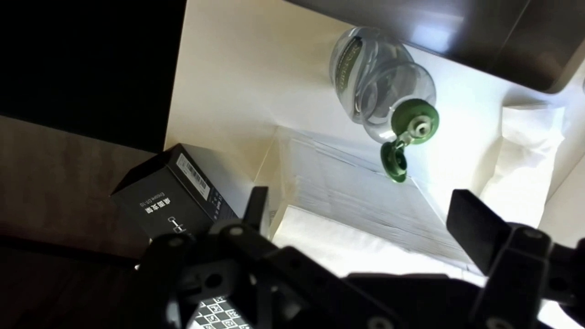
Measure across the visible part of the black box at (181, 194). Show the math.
True size ≈ 10.4 cm
Edges: (141, 226), (206, 176)
Apparent size = sqrt((206 - 141)^2 + (226 - 176)^2) = 82 px
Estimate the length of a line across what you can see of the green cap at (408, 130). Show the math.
True size ≈ 5.3 cm
Edges: (384, 168), (427, 102)
Apparent size = sqrt((427 - 384)^2 + (168 - 102)^2) = 79 px
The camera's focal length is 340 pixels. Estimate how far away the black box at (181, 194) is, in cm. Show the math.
Distance from the camera = focal length * true size / apparent size = 340 * 10.4 / 82 = 43.1 cm
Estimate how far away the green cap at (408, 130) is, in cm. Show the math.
Distance from the camera = focal length * true size / apparent size = 340 * 5.3 / 79 = 22.8 cm
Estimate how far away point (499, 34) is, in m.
0.57
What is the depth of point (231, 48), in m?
0.40
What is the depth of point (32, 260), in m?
1.47
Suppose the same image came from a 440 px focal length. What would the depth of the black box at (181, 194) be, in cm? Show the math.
Distance from the camera = focal length * true size / apparent size = 440 * 10.4 / 82 = 55.8 cm
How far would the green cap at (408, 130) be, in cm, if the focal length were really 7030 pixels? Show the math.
Distance from the camera = focal length * true size / apparent size = 7030 * 5.3 / 79 = 471.6 cm
